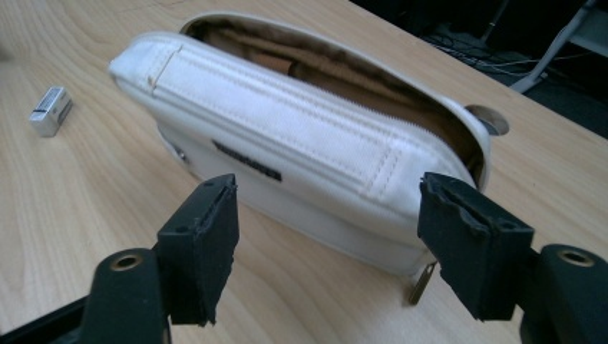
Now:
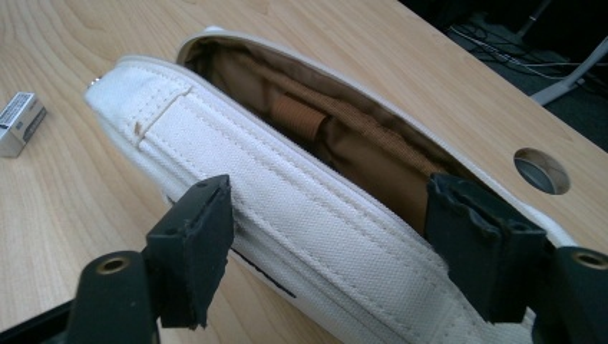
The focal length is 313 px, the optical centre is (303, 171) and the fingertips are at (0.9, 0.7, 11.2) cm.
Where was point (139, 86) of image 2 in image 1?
[146, 52]
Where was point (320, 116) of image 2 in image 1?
[289, 63]
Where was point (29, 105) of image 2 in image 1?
[60, 95]
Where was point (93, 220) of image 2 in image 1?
[120, 174]
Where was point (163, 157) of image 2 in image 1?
[171, 96]
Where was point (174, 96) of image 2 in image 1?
[170, 53]
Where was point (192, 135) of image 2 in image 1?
[189, 76]
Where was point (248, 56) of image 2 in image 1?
[231, 30]
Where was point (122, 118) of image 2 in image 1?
[138, 76]
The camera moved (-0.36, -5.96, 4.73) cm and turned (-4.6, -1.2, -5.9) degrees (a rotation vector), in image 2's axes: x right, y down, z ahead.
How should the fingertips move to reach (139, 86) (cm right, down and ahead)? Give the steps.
Same point in image 1: (146, 52)
Lens distortion: small
With the camera's turn undone = (146, 52) rotated by (4.6, 1.2, 5.9) degrees = (163, 8)
Shift in y = 8 − 86 = -78 px
Pixels from centre = 8 − 171 = -163 px
Depth = (focal length × move down − pixels from centre × move ahead) / shift = (313 × (-5.96) − (-163) × 4.73) / (-78) = (-1865.48 − (-770.99)) / (-78) = -1094.49 / (-78) = 14.0 cm
Right of the camera = (x − centre x) × depth / focal length = (139 − 303) × 14.0 / 313 = -7.3 cm
Down from the camera = (y − centre y) × depth / focal length = (86 − 171) × 14.0 / 313 = -3.8 cm
Offset = (right, down, depth) − fingertips = (-7.3, -3.8, 14.0) − (0.9, 0.7, 11.2) = (-8.2, -4.5, 2.8) cm
Is that point where the fingertips would close? no
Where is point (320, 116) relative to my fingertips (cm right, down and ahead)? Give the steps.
Same point in image 1: (289, 63)
Lens distortion: small
With the camera's turn undone = (289, 63) rotated by (4.6, 1.2, 5.9) degrees = (308, 34)
Shift in y = 34 − 116 = -82 px
Pixels from centre = 34 − 171 = -137 px
Depth = (focal length × move down − pixels from centre × move ahead) / shift = (313 × (-5.96) − (-137) × 4.73) / (-82) = (-1865.48 − (-648.01)) / (-82) = -1217.47 / (-82) = 14.8 cm
Right of the camera = (x − centre x) × depth / focal length = (320 − 303) × 14.8 / 313 = 0.8 cm
Down from the camera = (y − centre y) × depth / focal length = (116 − 171) × 14.8 / 313 = -2.6 cm
Offset = (right, down, depth) − fingertips = (0.8, -2.6, 14.8) − (0.9, 0.7, 11.2) = (-0.1, -3.3, 3.6) cm
Is that point where the fingertips would close? no
